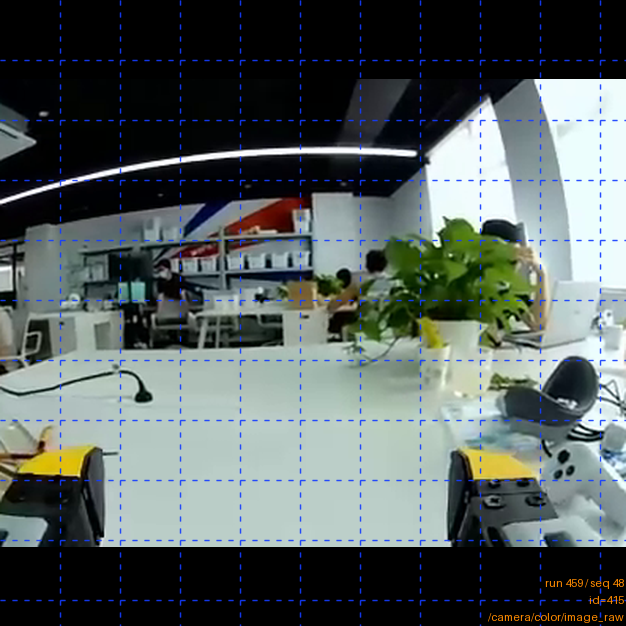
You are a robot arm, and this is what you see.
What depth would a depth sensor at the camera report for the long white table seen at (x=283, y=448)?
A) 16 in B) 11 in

A) 16 in

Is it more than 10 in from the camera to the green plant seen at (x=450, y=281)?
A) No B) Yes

B) Yes

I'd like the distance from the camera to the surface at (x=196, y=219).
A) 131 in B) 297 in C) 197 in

C) 197 in

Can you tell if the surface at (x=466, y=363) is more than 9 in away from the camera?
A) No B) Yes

B) Yes

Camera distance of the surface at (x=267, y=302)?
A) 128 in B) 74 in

A) 128 in

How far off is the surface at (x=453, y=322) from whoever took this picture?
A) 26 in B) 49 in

A) 26 in

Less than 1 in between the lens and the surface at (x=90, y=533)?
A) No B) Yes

A) No

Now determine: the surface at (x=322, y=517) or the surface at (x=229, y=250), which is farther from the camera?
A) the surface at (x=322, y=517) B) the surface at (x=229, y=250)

B) the surface at (x=229, y=250)

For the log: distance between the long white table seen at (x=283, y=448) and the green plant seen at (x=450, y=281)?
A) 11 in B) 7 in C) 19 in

C) 19 in

